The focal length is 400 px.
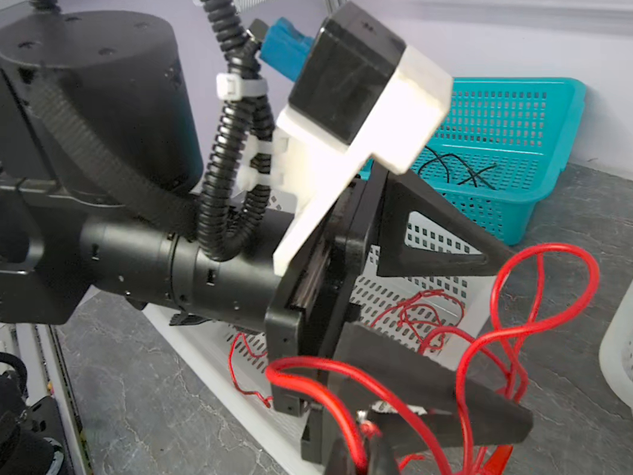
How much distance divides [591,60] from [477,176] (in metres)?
0.21

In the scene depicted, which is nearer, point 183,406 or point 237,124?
point 237,124

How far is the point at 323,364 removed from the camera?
0.13 meters

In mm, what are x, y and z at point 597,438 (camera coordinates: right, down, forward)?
(244, 163, 326)

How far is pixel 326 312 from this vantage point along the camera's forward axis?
0.16 m

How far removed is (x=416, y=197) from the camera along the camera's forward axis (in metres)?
0.20

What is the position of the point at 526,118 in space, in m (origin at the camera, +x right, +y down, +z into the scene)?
(0.323, -0.171, 0.583)

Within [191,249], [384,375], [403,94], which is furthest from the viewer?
[191,249]

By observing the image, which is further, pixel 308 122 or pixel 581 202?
pixel 581 202

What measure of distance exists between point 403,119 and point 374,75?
14mm

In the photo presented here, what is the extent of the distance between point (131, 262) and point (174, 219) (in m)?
0.04

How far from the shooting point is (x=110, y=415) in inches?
20.44

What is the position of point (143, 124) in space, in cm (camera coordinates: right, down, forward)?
(-5.9, -3.7, 14.7)

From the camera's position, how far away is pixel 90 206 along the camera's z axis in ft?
0.55

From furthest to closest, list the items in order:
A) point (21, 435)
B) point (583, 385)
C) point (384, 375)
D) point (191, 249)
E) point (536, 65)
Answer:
point (536, 65), point (21, 435), point (583, 385), point (191, 249), point (384, 375)

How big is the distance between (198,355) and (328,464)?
0.33 metres

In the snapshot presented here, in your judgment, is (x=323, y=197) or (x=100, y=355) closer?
(x=323, y=197)

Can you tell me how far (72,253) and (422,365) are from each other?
158 millimetres

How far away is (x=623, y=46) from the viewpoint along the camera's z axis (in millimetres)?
470

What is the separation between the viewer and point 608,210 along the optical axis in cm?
48.4

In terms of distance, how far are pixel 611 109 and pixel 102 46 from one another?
0.62 m

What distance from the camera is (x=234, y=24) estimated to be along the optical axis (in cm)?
11.6

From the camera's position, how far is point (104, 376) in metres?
0.57
